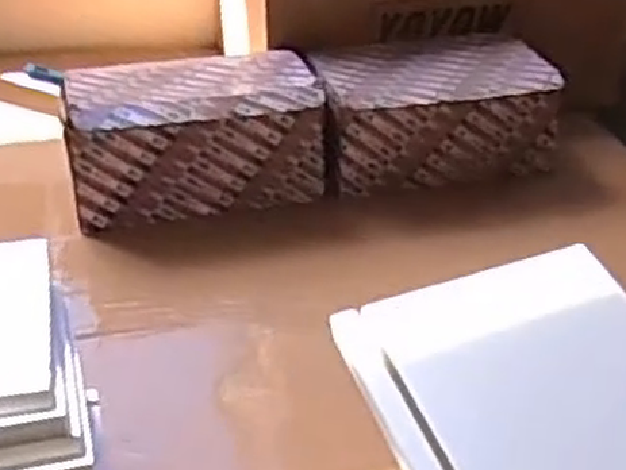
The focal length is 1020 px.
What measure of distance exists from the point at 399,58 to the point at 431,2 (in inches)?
3.66

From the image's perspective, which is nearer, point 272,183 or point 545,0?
point 272,183

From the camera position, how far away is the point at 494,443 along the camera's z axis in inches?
20.61

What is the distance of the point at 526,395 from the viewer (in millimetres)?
515

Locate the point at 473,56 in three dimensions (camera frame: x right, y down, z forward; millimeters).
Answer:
(171, -189, 1083)

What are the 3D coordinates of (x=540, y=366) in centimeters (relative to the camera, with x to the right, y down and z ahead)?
(11.5, 6.7, 51.0)

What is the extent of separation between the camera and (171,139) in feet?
3.055

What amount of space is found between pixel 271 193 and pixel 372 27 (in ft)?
0.772

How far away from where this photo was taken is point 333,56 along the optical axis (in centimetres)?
107.6

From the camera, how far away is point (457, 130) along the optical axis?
3.308ft

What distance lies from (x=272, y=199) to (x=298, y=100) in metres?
0.104

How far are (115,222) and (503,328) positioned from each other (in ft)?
1.750

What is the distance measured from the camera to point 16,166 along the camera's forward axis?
1100 millimetres

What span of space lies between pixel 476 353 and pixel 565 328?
47 mm

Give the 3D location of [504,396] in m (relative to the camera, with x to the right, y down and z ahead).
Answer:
(0.099, 0.083, 0.519)

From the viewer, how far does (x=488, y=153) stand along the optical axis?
103.5 cm

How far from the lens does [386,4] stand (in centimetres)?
110.0

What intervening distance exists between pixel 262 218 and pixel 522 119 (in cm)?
27.8

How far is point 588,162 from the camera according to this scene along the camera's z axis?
107.8 centimetres
